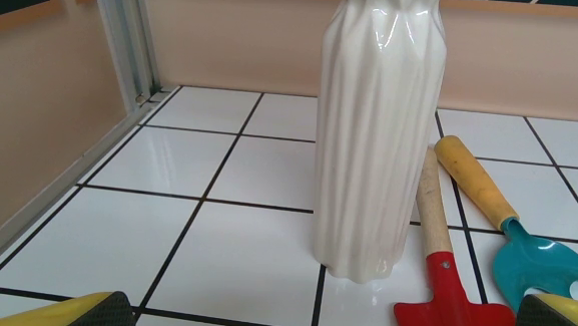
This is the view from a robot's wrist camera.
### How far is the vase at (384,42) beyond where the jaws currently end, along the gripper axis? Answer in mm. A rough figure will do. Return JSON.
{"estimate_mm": 100}

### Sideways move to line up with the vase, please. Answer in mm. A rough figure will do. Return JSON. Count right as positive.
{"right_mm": 25}

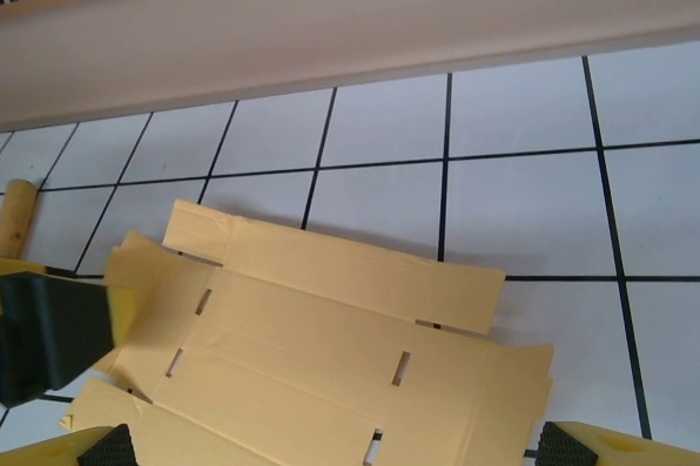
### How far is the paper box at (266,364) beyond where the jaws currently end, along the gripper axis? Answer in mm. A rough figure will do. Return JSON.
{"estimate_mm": 169}

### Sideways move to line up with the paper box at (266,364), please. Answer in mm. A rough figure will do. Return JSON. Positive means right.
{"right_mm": -39}

